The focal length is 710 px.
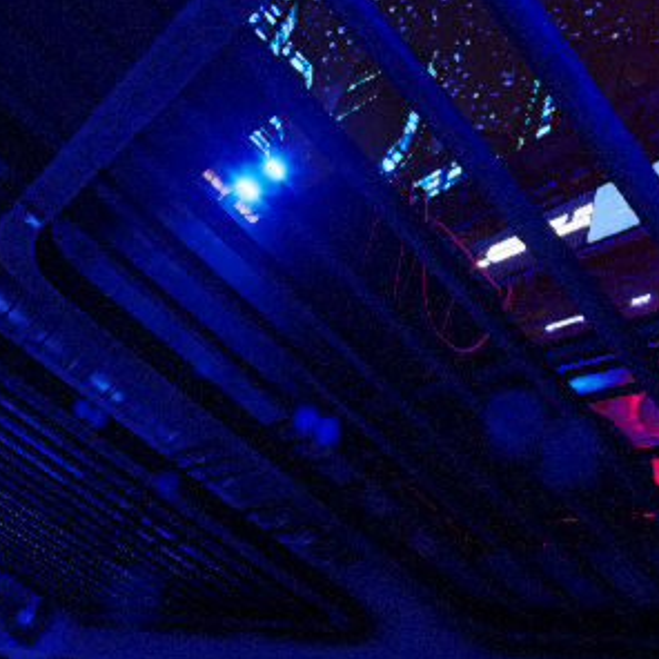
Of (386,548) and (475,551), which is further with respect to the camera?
(475,551)

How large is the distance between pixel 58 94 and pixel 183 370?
931 centimetres

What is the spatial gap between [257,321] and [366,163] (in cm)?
52

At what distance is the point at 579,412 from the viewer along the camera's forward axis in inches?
64.3

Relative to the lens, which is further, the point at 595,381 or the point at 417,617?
the point at 595,381

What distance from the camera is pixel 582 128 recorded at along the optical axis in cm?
117

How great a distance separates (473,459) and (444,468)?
1278 cm

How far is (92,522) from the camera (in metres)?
3.18

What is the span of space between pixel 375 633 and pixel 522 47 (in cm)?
259

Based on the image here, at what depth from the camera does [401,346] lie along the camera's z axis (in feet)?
39.6

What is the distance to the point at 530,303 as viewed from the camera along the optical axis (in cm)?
3923

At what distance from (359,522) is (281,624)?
1307 mm

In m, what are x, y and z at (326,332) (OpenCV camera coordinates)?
(-0.02, 0.01, 1.66)

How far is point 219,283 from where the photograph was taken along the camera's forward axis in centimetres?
164

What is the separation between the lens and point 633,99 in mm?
38083

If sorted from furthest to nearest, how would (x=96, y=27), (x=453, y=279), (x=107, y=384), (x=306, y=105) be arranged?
1. (x=107, y=384)
2. (x=96, y=27)
3. (x=453, y=279)
4. (x=306, y=105)

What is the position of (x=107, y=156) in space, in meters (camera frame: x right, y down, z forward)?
(-0.44, -0.34, 1.39)

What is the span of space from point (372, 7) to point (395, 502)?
1427 mm

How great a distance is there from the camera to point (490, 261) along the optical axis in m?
40.3

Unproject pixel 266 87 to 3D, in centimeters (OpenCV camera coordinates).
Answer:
(-12, -39, 124)

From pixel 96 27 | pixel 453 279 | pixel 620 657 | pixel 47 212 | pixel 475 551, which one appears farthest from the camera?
pixel 475 551

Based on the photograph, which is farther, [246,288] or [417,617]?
[246,288]

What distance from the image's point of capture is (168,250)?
1.59 m
